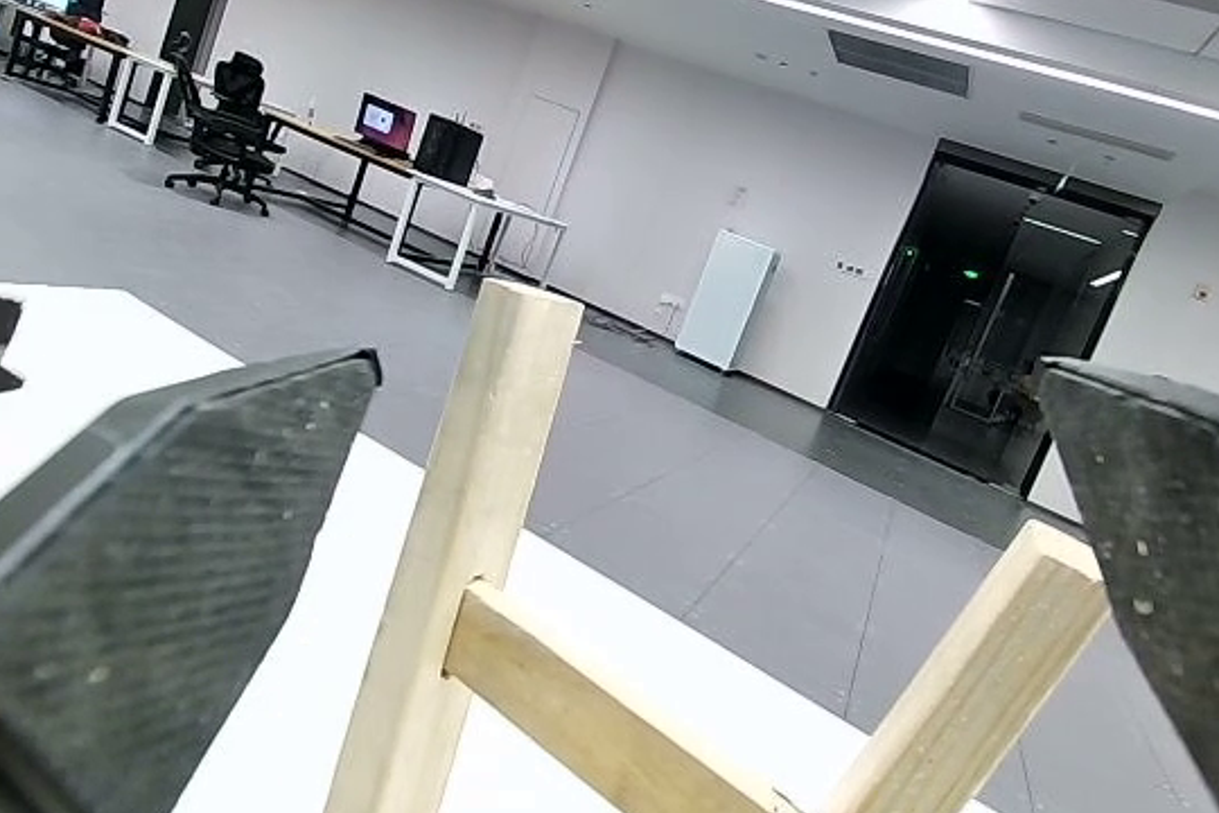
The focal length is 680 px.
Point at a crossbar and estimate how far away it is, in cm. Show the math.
Location: (585, 707)
Opposite edges: (569, 771), (626, 690)
Size in the image = √((626 − 569)² + (771 − 690)²) = 99 px
Physical size ≈ 2.8 cm
Depth = focal length × physical size / size in the image = 680 × 2.8 / 99 = 19.2 cm
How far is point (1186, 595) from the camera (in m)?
0.067
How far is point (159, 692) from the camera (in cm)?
5.8
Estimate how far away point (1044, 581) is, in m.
0.154
